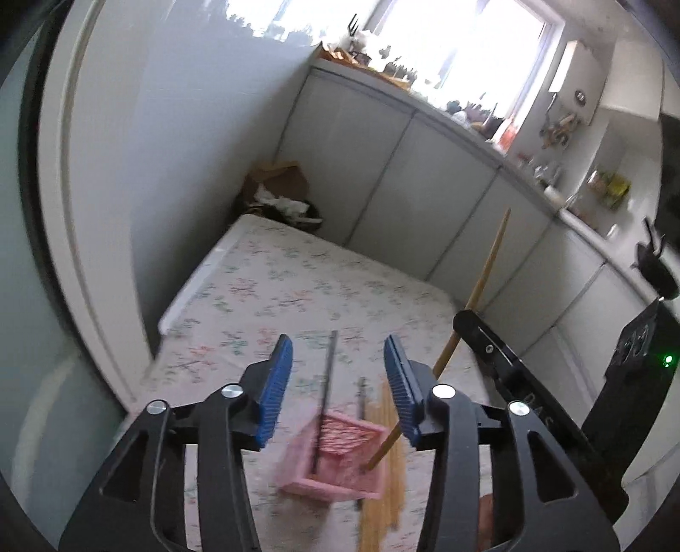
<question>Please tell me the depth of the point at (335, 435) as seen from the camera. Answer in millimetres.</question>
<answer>233mm from the camera.</answer>
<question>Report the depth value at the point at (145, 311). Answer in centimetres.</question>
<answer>42.0cm or so.</answer>
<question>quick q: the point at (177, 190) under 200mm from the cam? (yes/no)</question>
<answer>no</answer>
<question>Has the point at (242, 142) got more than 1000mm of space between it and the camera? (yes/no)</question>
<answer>no</answer>
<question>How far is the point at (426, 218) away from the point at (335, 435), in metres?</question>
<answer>About 0.927m.</answer>
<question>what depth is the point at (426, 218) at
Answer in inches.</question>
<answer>It's 39.1in away.</answer>
